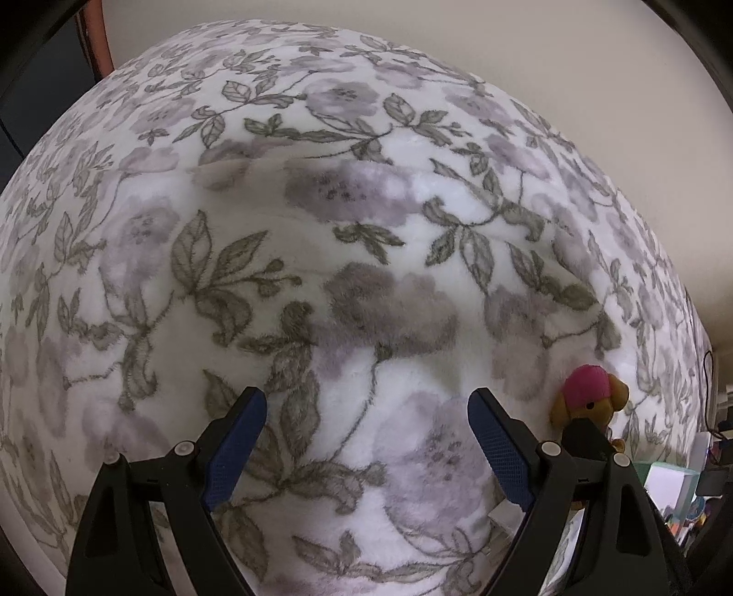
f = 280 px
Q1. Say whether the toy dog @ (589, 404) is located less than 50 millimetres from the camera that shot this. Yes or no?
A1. no

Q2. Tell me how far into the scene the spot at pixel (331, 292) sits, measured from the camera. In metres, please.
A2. I'd say 0.134 metres.

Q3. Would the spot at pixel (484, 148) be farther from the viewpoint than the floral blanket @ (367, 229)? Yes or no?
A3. yes

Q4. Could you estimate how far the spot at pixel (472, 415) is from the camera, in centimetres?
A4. The depth is 11.1 centimetres.

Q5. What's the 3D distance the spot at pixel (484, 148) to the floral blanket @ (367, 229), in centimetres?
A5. Best guess: 13.7 centimetres.

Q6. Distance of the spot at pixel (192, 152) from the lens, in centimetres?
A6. 14.6 centimetres, roughly.

